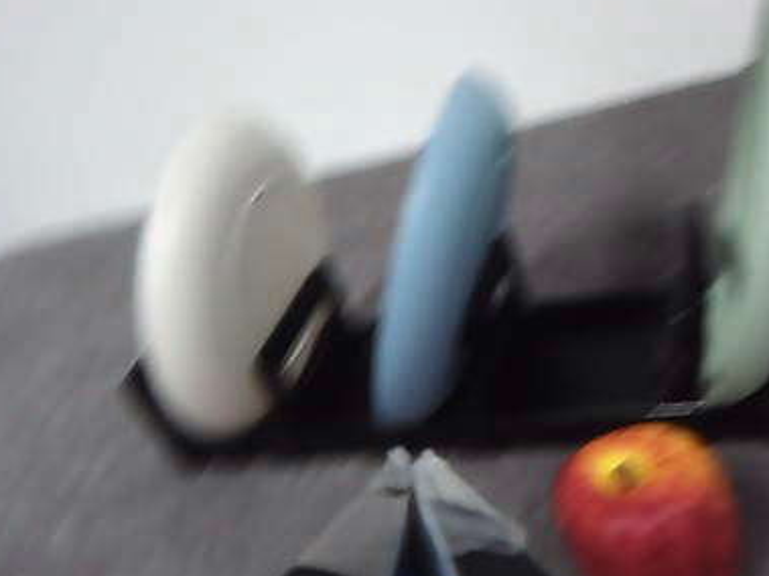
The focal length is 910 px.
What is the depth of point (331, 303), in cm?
59.8
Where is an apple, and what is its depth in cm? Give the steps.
Position in the image: (644, 501)
Edges: (576, 559), (729, 482)
Span in the image = √((729 - 576)² + (559 - 482)²) = 171 px
Physical span ≈ 6.7 cm
Distance from the camera = focal length · physical span / span in the image = 910 · 6.7 / 171 = 35.7 cm
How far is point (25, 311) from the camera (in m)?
0.918
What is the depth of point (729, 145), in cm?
65.8
